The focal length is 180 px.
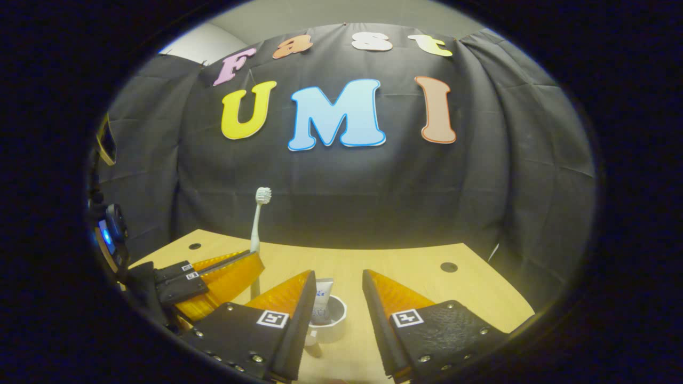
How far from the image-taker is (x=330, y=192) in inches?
23.14

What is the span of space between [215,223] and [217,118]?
609 millimetres

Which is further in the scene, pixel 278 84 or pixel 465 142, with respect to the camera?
pixel 278 84

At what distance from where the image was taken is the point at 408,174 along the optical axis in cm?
54.6

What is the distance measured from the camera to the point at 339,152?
565mm

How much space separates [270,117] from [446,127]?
2.247 ft

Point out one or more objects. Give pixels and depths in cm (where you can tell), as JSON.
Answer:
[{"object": "toothpaste", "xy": [322, 298]}, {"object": "wooden desktop", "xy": [405, 277], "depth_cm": 34.8}, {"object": "cup", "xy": [333, 320]}]

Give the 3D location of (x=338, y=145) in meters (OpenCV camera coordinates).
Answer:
(-0.016, -0.200, 0.562)

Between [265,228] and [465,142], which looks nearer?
[465,142]

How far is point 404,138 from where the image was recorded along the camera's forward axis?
0.53 metres

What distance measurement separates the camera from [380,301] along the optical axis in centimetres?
8.8

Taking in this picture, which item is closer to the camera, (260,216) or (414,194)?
(414,194)

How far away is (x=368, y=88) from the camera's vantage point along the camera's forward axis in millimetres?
509

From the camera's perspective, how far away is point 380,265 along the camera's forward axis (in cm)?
41.0

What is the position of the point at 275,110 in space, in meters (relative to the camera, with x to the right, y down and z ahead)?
(-0.274, -0.403, 0.578)

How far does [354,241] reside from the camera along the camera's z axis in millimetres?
605

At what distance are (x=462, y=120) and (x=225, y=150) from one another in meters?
1.01

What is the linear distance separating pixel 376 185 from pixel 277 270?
420mm
